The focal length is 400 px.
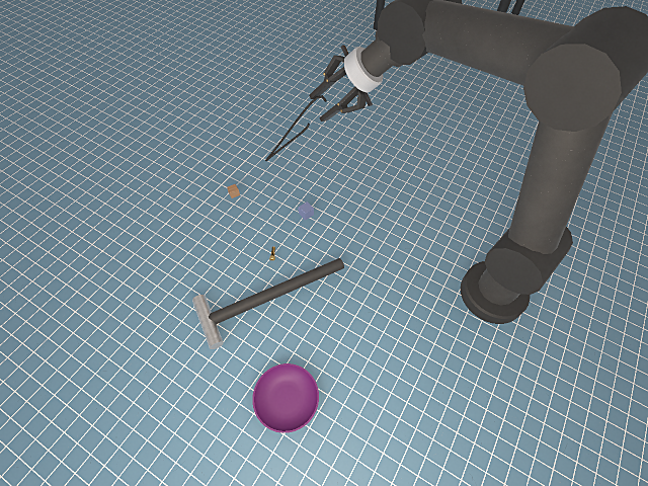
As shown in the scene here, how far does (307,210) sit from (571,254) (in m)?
0.612

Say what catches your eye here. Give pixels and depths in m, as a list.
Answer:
- bowl [286, 398]: 0.731 m
- hammer [255, 301]: 0.811 m

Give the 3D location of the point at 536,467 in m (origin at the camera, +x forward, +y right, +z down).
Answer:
(0.686, 0.360, 0.380)

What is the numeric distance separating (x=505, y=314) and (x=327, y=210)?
44.8 cm

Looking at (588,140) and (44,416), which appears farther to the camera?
(44,416)

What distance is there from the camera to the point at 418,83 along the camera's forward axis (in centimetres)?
124.9

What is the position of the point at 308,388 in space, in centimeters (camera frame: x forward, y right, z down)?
(73.6, -2.9, 26.4)

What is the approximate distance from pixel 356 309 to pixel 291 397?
0.711 feet

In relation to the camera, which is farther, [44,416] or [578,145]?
[44,416]

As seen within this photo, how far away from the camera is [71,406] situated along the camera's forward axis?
716 mm

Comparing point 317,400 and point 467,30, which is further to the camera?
point 317,400

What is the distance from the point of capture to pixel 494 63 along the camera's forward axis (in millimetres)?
550

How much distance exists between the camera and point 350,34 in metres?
1.385

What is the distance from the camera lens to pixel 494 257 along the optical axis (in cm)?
70.3

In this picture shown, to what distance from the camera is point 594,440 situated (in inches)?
28.00

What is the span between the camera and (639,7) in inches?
60.86

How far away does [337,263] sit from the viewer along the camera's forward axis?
86.2cm

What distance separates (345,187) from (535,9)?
3.791ft
